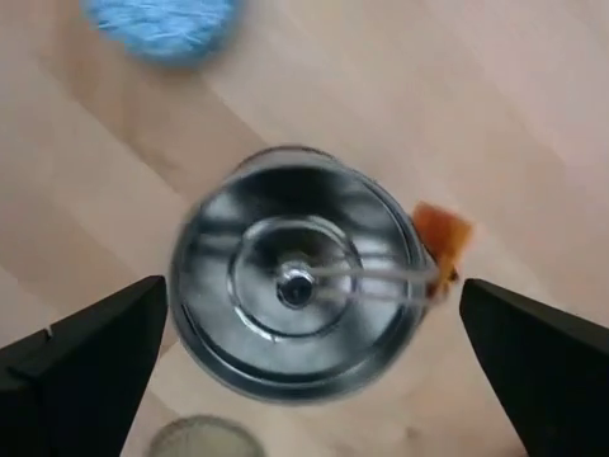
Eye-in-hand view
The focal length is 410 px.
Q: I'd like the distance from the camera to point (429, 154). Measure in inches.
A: about 8.0 inches
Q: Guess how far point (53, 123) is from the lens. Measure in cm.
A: about 18.9 centimeters
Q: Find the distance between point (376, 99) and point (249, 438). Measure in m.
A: about 0.193 meters
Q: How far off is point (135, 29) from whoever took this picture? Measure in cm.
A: about 14.8 centimeters
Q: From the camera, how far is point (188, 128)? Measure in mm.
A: about 194 millimeters
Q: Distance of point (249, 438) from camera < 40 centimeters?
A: yes
